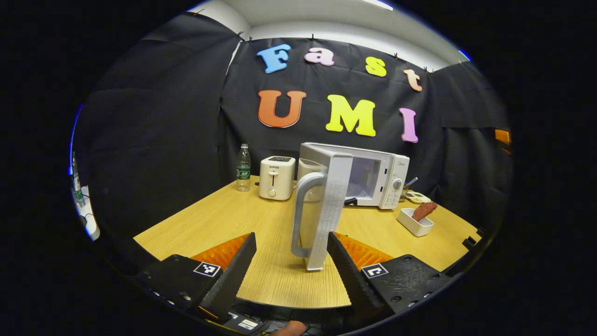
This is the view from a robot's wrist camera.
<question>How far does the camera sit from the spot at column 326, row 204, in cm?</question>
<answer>17.7 cm</answer>
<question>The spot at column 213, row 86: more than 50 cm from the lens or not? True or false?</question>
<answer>True</answer>
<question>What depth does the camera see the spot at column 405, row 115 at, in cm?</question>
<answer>78.4 cm</answer>
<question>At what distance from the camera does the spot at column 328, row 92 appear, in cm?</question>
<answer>83.3 cm</answer>
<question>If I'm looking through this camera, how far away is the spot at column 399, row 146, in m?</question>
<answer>0.828 m</answer>
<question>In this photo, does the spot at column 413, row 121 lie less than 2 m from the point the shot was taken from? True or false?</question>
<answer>True</answer>
